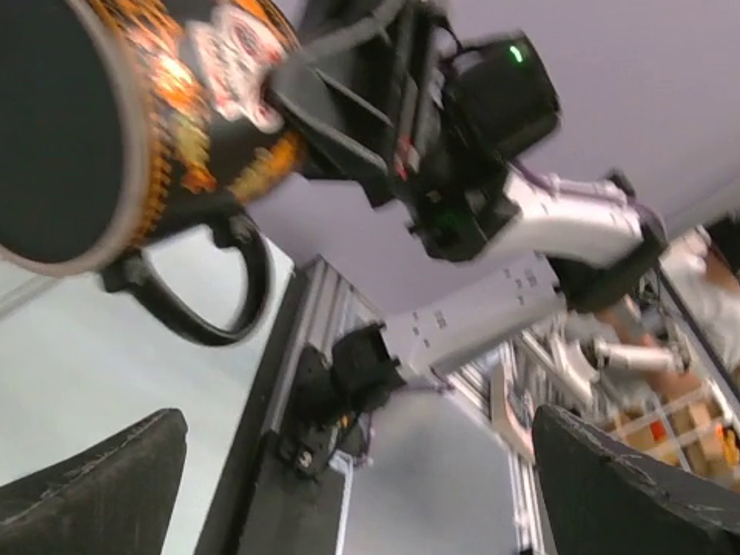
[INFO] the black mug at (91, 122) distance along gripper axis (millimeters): 101
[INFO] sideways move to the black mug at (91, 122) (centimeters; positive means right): -8.7
